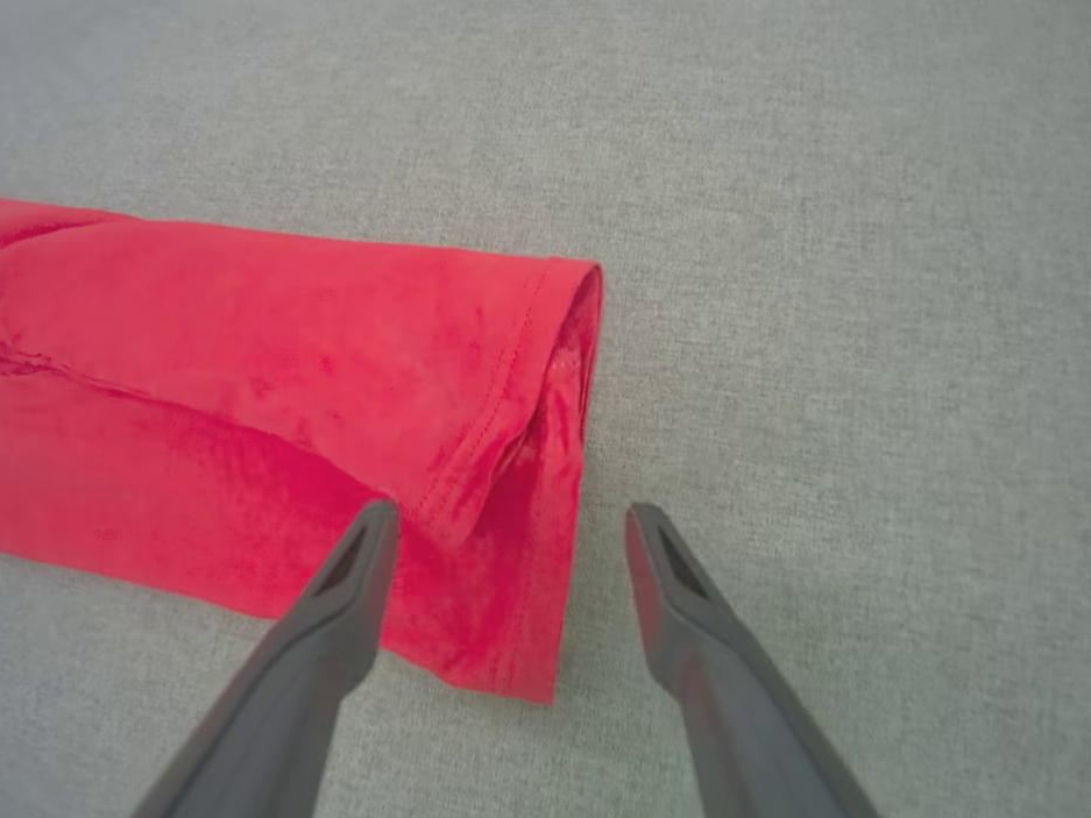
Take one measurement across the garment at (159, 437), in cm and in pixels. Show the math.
Actual span: about 13.4 cm
Edges: (141, 583), (186, 223)
Span in the image = sqrt((186 - 141)^2 + (583 - 223)^2) = 363 px
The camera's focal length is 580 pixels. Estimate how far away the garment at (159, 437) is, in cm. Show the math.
Distance = focal length * actual span / span in the image = 580 * 13.4 / 363 = 21.4 cm
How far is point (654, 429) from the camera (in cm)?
18.4
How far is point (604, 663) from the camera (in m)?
0.168
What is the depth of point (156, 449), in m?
0.204
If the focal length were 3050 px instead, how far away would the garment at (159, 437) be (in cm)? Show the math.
Distance = focal length * actual span / span in the image = 3050 * 13.4 / 363 = 112.6 cm
